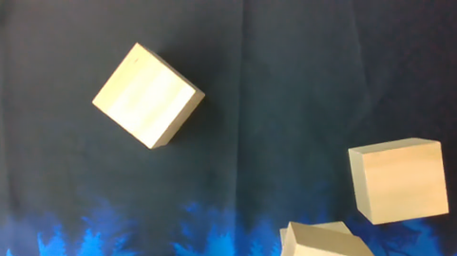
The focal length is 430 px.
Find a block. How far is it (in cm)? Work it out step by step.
Pixel: (147, 98)
Edges: (124, 128), (171, 68)
Apparent span = √((171 - 124)² + (128 - 68)²) = 76 px
Physical span ≈ 6.1 cm
Distance = focal length · physical span / apparent span = 430 · 6.1 / 76 = 34.5 cm
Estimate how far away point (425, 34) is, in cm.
38.5
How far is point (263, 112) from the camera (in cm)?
39.8
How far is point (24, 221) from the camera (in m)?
0.42
